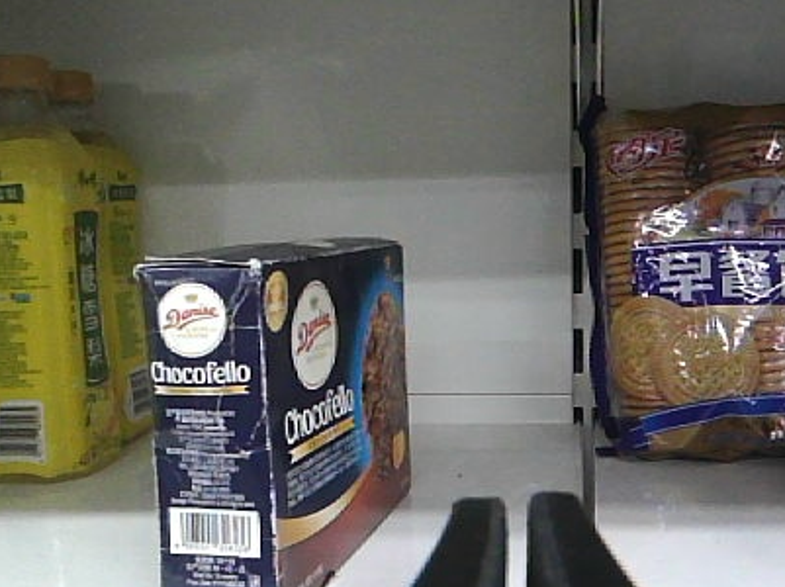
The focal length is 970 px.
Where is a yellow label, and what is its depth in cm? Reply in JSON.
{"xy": [30, 208], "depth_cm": 47.8}
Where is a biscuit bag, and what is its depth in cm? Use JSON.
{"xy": [770, 288], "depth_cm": 48.4}
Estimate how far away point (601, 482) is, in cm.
46.9
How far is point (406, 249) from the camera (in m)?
0.595
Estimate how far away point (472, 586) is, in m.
0.093
